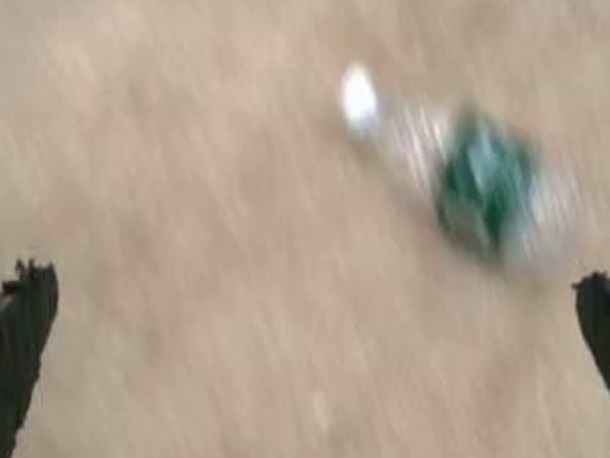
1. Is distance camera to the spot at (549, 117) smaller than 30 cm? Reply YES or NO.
NO
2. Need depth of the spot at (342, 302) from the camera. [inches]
approx. 17.2 in
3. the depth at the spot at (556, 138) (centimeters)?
approx. 55.0 cm
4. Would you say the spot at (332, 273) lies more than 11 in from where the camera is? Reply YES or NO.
YES
